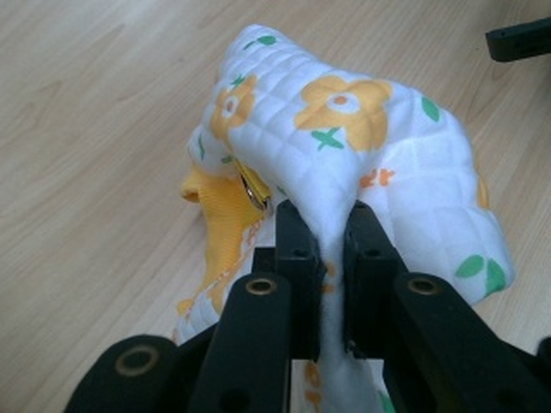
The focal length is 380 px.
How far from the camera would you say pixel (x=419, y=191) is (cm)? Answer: Around 10.5 cm
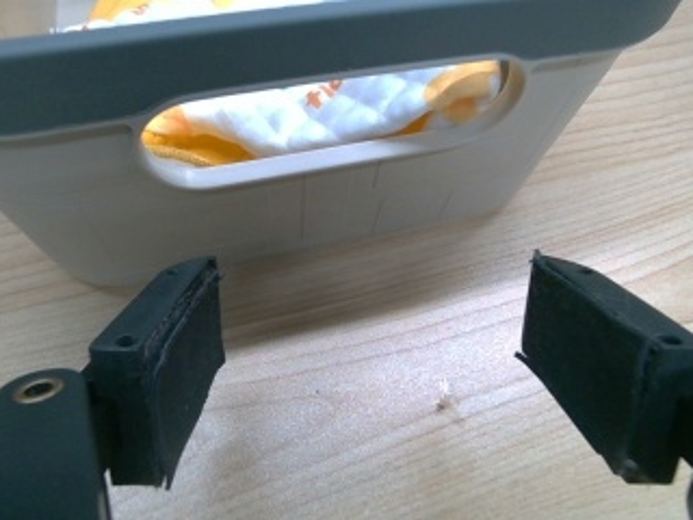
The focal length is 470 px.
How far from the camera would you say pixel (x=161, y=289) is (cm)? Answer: Around 8.2 cm
